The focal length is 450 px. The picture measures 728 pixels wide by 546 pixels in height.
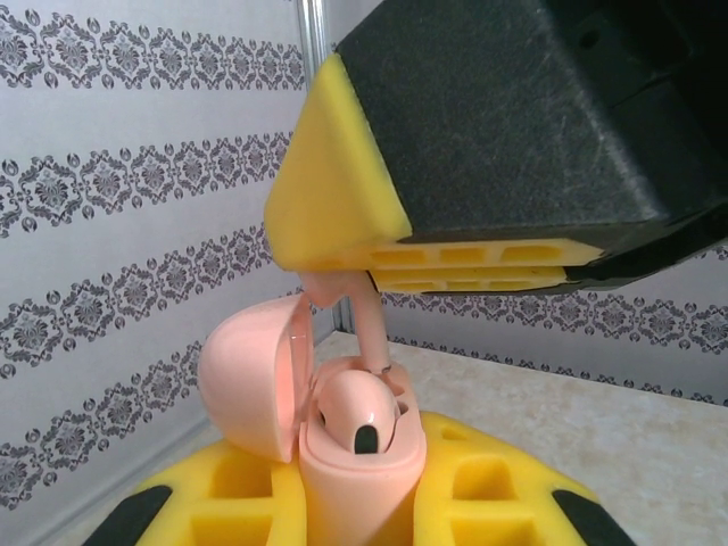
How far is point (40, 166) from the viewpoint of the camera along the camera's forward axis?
0.446 m

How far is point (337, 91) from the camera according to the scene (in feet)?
0.238

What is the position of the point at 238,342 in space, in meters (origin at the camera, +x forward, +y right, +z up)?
(0.067, -0.018, -0.010)

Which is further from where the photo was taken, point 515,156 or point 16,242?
point 16,242

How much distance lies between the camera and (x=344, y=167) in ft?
0.234

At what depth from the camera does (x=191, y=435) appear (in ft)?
1.997

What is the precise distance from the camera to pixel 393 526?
6.4 centimetres

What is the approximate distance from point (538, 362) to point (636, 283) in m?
0.197

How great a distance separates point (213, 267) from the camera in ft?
2.111

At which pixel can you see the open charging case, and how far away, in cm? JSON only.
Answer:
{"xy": [364, 484], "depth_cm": 6.2}

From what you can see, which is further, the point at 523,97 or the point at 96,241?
the point at 96,241

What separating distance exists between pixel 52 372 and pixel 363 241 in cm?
52.9

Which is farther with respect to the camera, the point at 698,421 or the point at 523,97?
the point at 698,421

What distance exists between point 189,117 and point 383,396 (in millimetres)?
606

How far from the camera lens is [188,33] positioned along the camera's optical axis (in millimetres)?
571

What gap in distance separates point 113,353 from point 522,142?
57.1cm

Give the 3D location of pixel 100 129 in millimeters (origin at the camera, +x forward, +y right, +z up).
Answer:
(492, -284, 164)

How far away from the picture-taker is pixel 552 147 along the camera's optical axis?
0.062m
